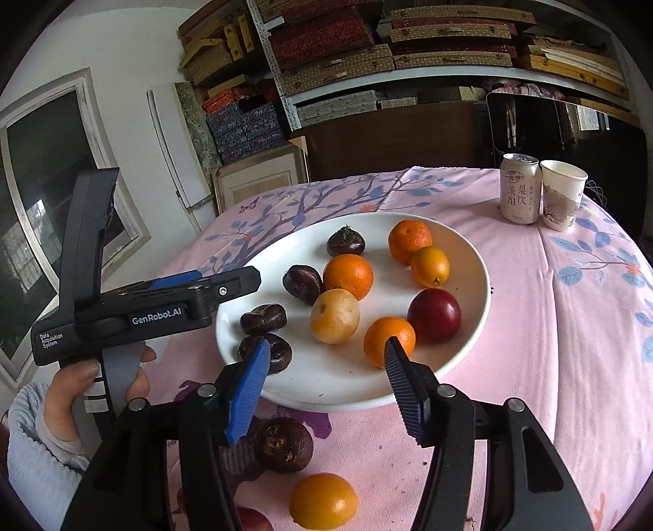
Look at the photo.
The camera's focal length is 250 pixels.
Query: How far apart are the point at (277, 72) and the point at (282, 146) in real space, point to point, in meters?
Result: Approx. 0.406 meters
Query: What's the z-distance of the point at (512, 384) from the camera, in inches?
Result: Approx. 5.1 inches
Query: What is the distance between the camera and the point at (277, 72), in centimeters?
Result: Approx. 89.3 centimeters
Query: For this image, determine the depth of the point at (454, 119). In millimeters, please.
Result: Approx. 786 millimeters
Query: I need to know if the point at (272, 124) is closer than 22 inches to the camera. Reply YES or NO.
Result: NO
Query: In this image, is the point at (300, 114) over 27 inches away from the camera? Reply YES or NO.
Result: YES
